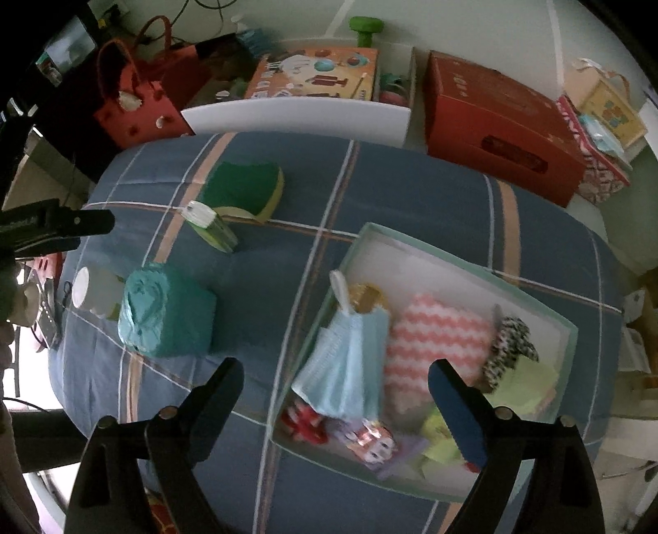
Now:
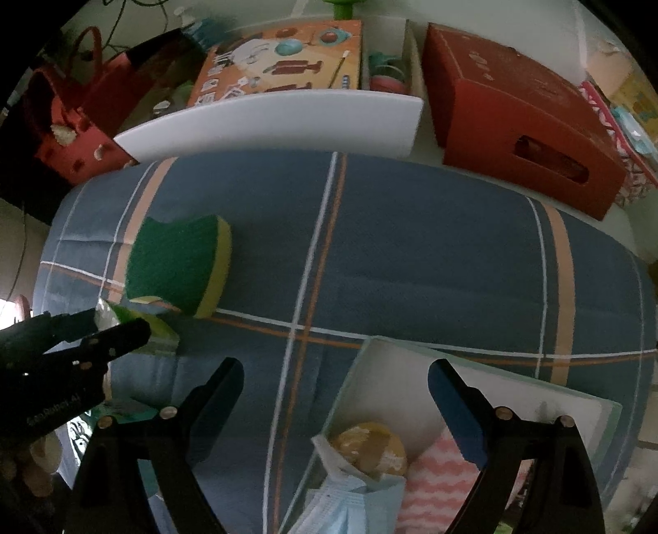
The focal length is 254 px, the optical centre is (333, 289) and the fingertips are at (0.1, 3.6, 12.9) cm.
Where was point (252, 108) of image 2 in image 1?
[298, 106]
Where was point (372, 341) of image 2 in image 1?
[369, 225]
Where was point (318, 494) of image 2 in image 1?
[327, 332]
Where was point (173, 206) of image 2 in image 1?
[240, 158]
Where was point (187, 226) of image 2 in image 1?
[257, 166]
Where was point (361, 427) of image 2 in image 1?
[360, 284]
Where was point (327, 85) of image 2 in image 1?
[349, 96]
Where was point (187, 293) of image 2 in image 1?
[255, 202]
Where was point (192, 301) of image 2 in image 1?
[258, 207]
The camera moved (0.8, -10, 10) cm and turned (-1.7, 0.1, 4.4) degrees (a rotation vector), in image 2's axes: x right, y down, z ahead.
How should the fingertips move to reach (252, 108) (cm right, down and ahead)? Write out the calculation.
Same point in image 1: (298, 106)
Lens distortion: too large to triangulate
Depth by eye ≈ 19.5 cm
Right of the camera ≈ -8.0 cm
Down from the camera ≈ -18.0 cm
From the fingertips = (right, down, depth) - fingertips = (-8.0, -18.0, 19.5) - (0.1, 3.6, 12.9) = (-8.1, -21.6, 6.6) cm
Would closing now pinch that exact spot? no
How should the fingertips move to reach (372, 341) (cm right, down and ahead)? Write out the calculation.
Same point in image 1: (369, 225)
Lens distortion: small
Corrected for the turn = (369, 225) rotated by (1.7, -0.1, -4.4) degrees = (363, 214)
Parallax in y = 214 - 341 = -127 px
Pixels from centre = 214 - 289 = -75 px
Depth = (focal length × move down - pixels from centre × move ahead) / parallax = (254 × (-10) - (-75) × 10) / (-127) = (-2540 - (-750)) / (-127) = -1790 / (-127) = 14.1 cm
Right of the camera = (x - centre x) × depth / focal length = (372 - 333) × 14.1 / 254 = 2.2 cm
Down from the camera = (y - centre y) × depth / focal length = (341 - 289) × 14.1 / 254 = 2.9 cm
From the fingertips = (right, down, depth) - fingertips = (2.2, 2.9, 14.1) - (0.1, 3.6, 12.9) = (2.1, -0.7, 1.2) cm
Would closing now pinch that exact spot? maybe
